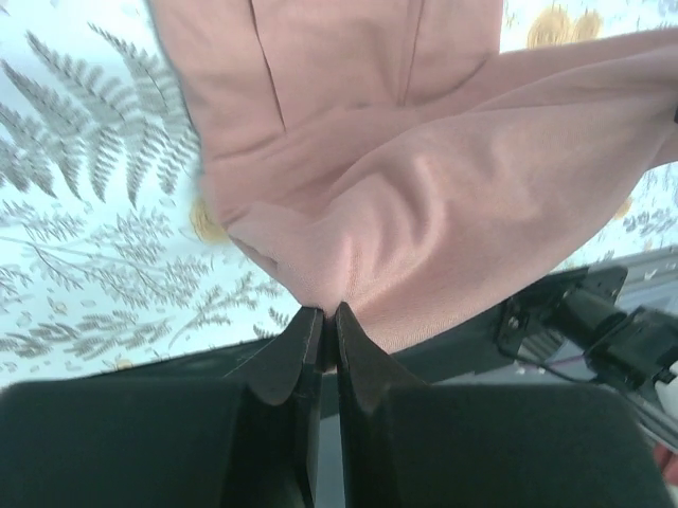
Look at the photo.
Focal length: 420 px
What's the z-distance of point (132, 306) from the camera?
About 30 centimeters
How far away from the viewer does point (511, 256) sit?
About 17 centimeters
Using depth, how far is point (279, 92) from point (132, 306)?
About 18 centimeters
What's the depth of point (661, 69) in this frame?
About 18 centimeters
How far does the camera sit from point (192, 221)?
About 28 centimeters
I'd like the distance from the camera to point (279, 92).
About 26 centimeters
